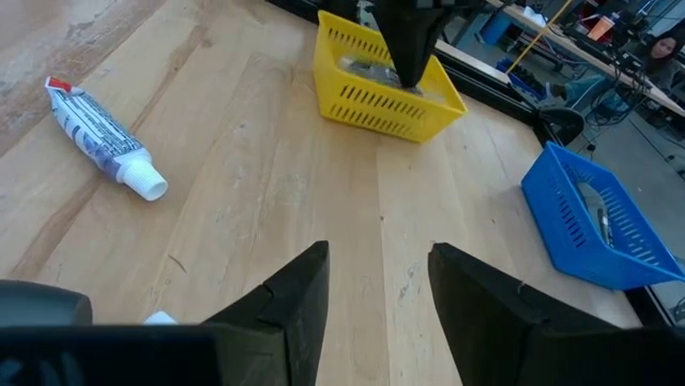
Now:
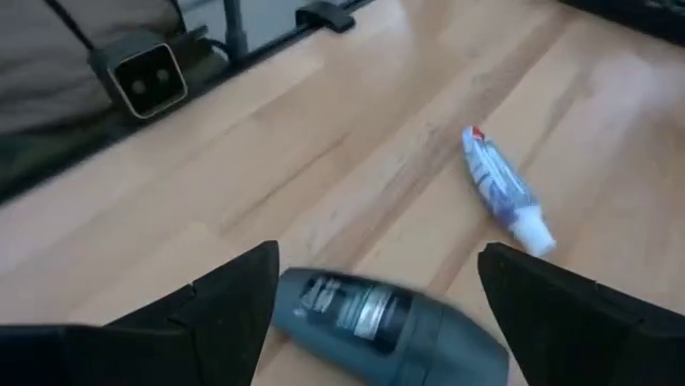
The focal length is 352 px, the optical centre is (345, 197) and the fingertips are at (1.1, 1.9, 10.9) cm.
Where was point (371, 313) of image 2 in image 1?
out of view
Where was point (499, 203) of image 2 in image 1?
[98, 153]
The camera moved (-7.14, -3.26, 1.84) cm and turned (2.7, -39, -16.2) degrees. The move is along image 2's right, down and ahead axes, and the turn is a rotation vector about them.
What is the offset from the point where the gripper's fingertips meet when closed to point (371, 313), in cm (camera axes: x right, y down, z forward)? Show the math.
Match in image 1: out of view, so can't triangulate
Depth: about 14.8 cm
Right of the camera = (x - centre x) * depth / focal length = (371 - 345) * 14.8 / 352 = 1.1 cm
Down from the camera = (y - centre y) * depth / focal length = (313 - 197) * 14.8 / 352 = 4.9 cm
From the fingertips = (right, down, depth) - fingertips = (1.1, 4.9, 14.8) - (1.1, 1.9, 10.9) = (0.0, 3.0, 3.9) cm
Between the fingers? no
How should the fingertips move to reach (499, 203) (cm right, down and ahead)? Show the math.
Match in image 1: (98, 153)
Lens distortion: small
With the camera's turn undone = (98, 153) rotated by (-2.7, 39, 16.2) degrees = (382, 152)
Disparity in x = 382 - 499 = -117 px
Pixels from centre = 382 - 345 = 37 px
Depth = (focal length * move right - pixels from centre * move ahead) / disparity = (352 * (-7.14) - 37 * 1.84) / (-117) = (-2513.28 - 68.08) / (-117) = -2581.36 / (-117) = 22.1 cm
Right of the camera = (x - centre x) * depth / focal length = (499 - 345) * 22.1 / 352 = 9.7 cm
Down from the camera = (y - centre y) * depth / focal length = (203 - 197) * 22.1 / 352 = 0.4 cm
From the fingertips = (right, down, depth) - fingertips = (9.7, 0.4, 22.1) - (1.1, 1.9, 10.9) = (8.6, -1.5, 11.2) cm
Between the fingers? no
